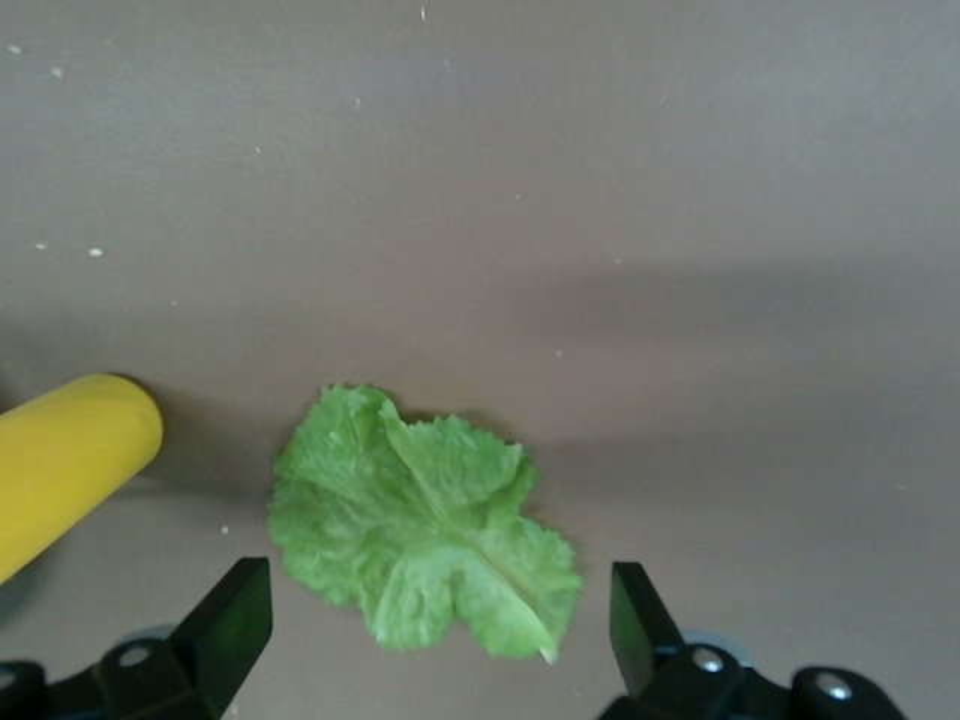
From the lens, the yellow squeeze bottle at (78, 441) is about 20.7 cm away.
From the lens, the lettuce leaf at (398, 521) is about 26.3 cm away.
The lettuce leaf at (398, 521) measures 15.0 cm across.
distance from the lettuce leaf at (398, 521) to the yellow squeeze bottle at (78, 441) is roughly 12.8 cm
